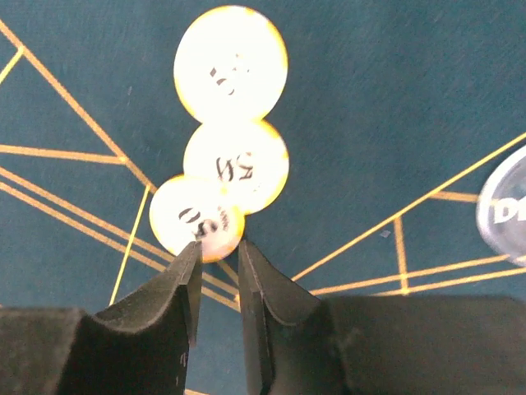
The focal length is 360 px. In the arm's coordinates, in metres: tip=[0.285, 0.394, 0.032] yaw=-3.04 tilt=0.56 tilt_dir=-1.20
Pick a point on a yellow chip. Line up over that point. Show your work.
Yellow chip: pixel (229, 67)
Spot straight below the gripper: (220, 245)
Gap right in the picture ≈ 0.004 m
Gap up in the picture ≈ 0.070 m
Picture right, in the arm's axes = (cos(yaw), sin(yaw)) = (cos(-3.04), sin(-3.04)) = (-0.995, -0.101)
Picture up, in the arm's axes = (-sin(yaw), cos(yaw)) = (0.101, -0.995)
Move = gap right · picture right + gap up · picture up = 0.004 · (-0.995, -0.101) + 0.070 · (0.101, -0.995) = (0.003, -0.070) m
Target = tip + move = (0.285, 0.394) + (0.003, -0.070) = (0.288, 0.324) m
Length of the move = √(0.003² + (-0.070)²) = 0.070 m
Already lined up (within 0.02 m)? 0.070 ≥ 0.02, so no
